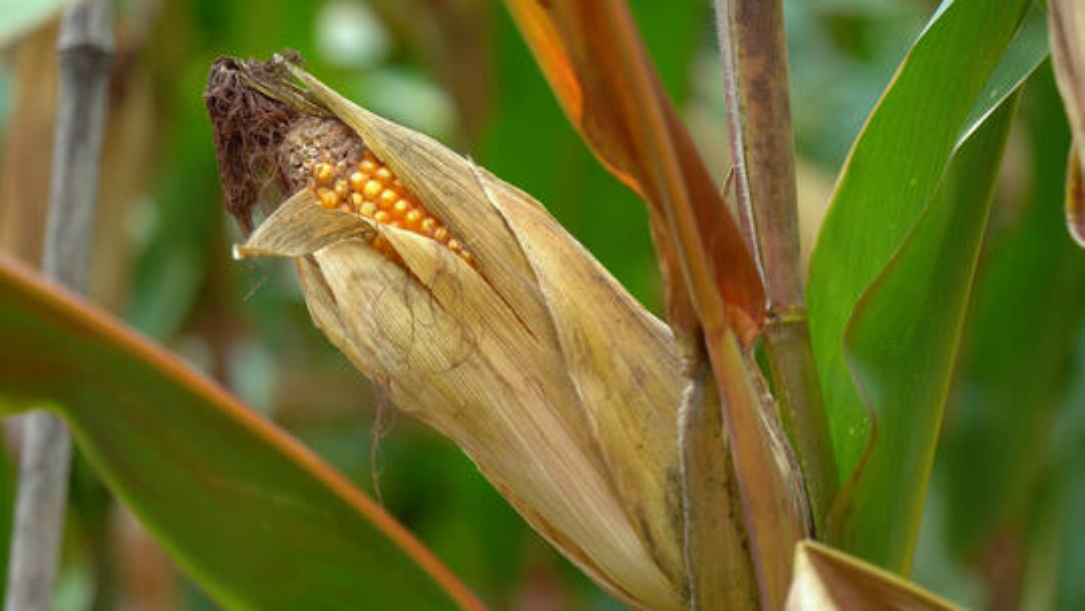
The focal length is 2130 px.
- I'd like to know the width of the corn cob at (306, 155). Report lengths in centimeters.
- 4.1 cm.
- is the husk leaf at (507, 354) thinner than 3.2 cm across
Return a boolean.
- False
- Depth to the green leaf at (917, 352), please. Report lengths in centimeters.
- 63.4 cm.
